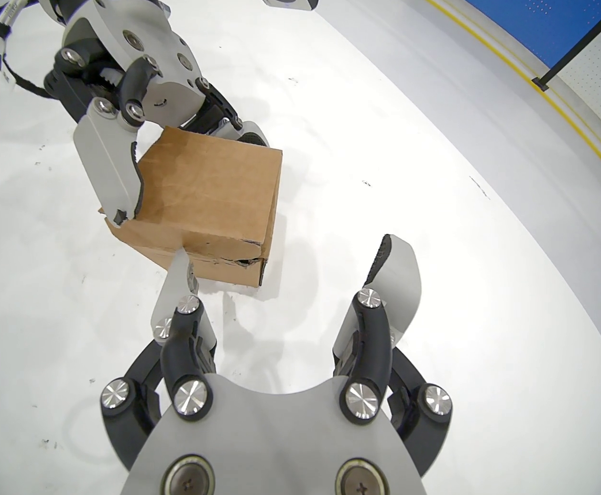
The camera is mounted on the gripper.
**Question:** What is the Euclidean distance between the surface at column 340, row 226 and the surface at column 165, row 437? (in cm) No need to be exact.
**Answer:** 21

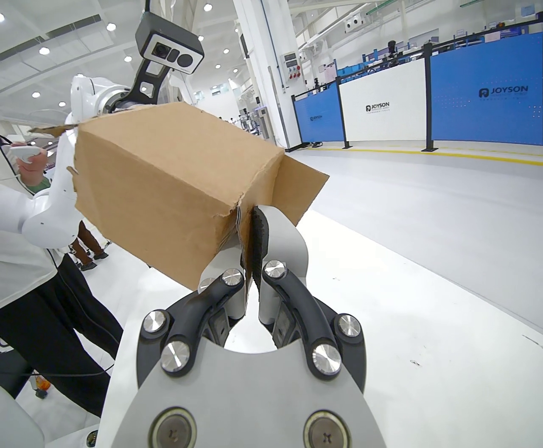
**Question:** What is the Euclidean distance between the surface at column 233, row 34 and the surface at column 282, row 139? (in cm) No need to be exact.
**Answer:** 296

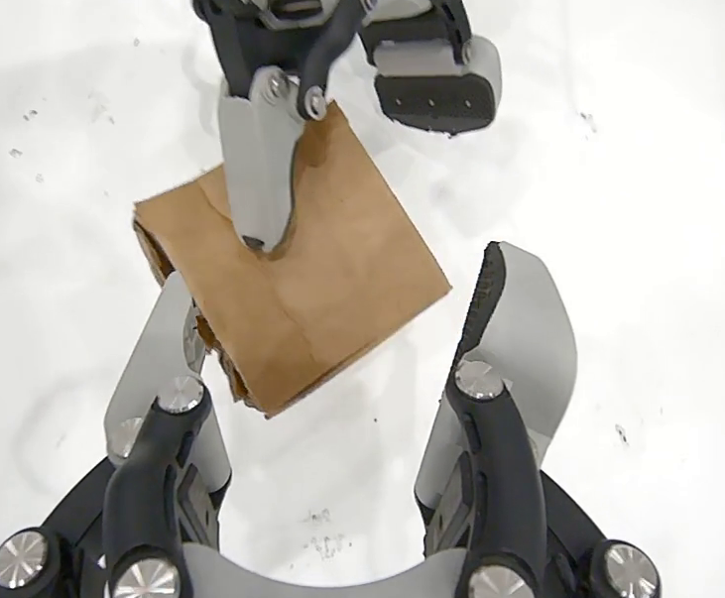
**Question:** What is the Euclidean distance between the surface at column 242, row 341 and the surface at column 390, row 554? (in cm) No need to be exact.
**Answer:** 15

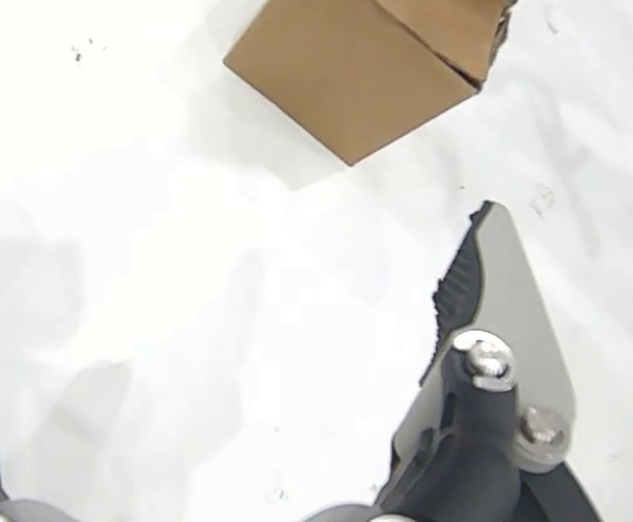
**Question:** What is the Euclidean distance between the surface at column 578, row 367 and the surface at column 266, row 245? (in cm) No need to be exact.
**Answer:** 19

